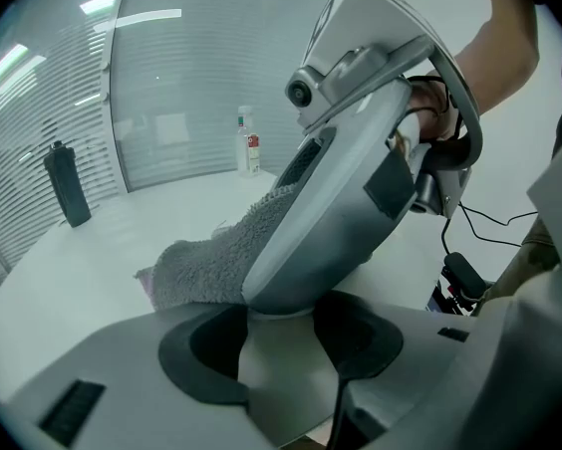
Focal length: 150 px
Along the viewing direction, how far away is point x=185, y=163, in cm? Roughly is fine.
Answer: Approx. 45 cm.
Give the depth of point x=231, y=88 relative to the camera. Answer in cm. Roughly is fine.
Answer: Approx. 40 cm.
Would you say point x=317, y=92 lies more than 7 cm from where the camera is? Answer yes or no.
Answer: Yes.
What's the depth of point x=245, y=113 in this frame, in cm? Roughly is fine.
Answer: Approx. 35 cm.
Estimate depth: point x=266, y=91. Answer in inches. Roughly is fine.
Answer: Approx. 18 in.
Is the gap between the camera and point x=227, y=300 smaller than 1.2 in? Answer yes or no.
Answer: No.
